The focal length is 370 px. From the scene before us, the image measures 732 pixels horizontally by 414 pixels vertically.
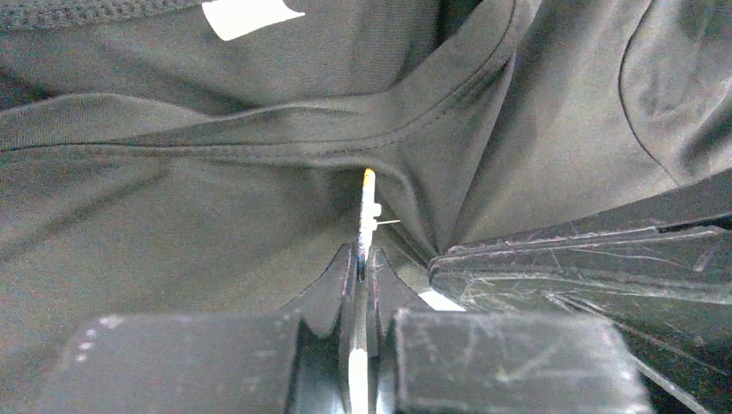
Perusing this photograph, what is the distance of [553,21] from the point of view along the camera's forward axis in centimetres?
16.3

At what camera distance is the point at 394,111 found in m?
0.144

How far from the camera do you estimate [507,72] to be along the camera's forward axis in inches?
6.14

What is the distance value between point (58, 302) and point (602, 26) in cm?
24.4

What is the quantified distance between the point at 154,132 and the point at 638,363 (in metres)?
0.126

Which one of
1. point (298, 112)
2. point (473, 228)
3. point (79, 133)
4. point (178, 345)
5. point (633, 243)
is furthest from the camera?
point (473, 228)

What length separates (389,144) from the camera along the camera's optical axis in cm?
14.6

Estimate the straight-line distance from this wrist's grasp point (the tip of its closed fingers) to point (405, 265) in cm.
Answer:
2.5

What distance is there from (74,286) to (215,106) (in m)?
0.074

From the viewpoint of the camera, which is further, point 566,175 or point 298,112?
point 566,175

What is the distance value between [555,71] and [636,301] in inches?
4.88

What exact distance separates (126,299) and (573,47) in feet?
0.683

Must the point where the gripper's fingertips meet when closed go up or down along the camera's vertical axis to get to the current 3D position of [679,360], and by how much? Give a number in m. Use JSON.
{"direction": "down", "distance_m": 0.018}

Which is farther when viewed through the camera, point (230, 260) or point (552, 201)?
point (552, 201)

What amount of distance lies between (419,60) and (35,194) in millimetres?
134

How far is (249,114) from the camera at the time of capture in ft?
0.397

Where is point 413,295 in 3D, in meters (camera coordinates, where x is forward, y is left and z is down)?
(0.095, -0.012, 0.022)

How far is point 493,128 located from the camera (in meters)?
0.165

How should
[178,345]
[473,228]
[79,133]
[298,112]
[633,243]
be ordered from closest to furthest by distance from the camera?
[178,345], [633,243], [79,133], [298,112], [473,228]

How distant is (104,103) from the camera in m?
0.105

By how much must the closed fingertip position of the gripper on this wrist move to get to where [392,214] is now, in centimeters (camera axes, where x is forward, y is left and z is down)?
(0.7, -1.4, -1.6)

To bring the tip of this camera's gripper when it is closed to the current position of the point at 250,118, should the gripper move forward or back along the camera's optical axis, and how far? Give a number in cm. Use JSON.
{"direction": "back", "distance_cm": 2.4}

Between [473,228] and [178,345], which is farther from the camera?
[473,228]

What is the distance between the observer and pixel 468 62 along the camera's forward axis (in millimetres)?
148

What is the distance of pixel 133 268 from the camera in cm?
12.5

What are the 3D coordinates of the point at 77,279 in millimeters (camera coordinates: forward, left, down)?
(119, 93, 23)

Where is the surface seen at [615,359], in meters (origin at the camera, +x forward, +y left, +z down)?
(0.032, -0.021, 0.013)
